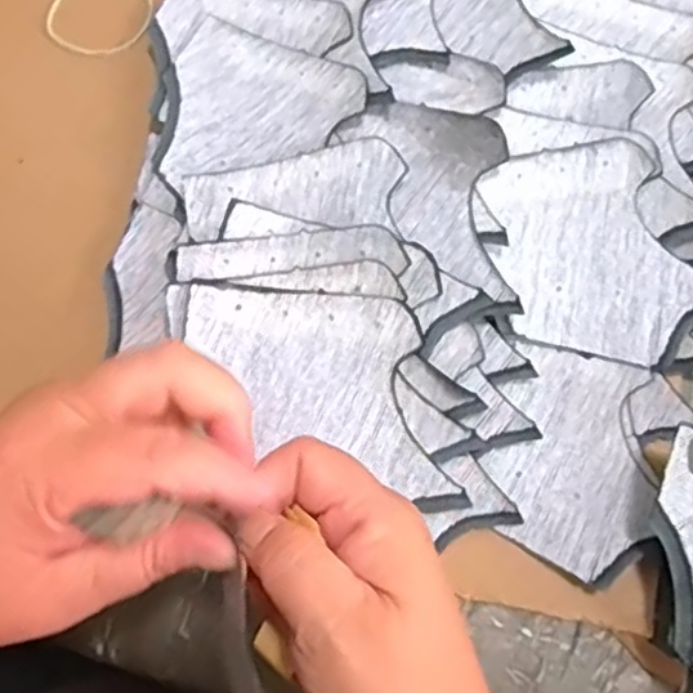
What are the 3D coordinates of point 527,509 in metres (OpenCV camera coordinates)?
(0.081, 0.072, 0.353)

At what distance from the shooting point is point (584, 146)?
0.372m

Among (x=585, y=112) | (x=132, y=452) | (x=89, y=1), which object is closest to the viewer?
(x=132, y=452)

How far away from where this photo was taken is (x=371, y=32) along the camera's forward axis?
0.392m

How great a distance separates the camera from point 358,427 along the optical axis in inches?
14.09

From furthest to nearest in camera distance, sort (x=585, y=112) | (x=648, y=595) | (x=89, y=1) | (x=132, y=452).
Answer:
1. (x=89, y=1)
2. (x=585, y=112)
3. (x=648, y=595)
4. (x=132, y=452)

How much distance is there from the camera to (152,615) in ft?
1.208

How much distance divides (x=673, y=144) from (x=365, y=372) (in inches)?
7.46

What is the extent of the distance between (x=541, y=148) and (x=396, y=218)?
0.082 meters

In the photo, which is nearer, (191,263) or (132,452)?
(132,452)

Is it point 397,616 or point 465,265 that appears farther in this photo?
point 465,265

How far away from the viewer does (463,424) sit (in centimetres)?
35.7

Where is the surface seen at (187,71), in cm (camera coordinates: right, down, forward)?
(-8.1, -14.2, 40.2)

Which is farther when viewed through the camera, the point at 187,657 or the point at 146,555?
the point at 187,657

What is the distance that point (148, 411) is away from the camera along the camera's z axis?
26.2 centimetres

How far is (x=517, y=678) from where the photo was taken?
0.351 meters

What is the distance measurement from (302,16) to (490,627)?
12.19 inches

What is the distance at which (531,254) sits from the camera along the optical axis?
1.202ft

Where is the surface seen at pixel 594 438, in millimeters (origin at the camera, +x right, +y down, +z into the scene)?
(113, 41, 356)

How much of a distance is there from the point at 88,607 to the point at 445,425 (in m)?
0.160

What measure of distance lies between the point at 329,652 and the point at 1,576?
10.1 centimetres

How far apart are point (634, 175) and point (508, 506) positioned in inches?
6.53

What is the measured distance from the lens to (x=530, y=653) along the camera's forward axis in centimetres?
35.3
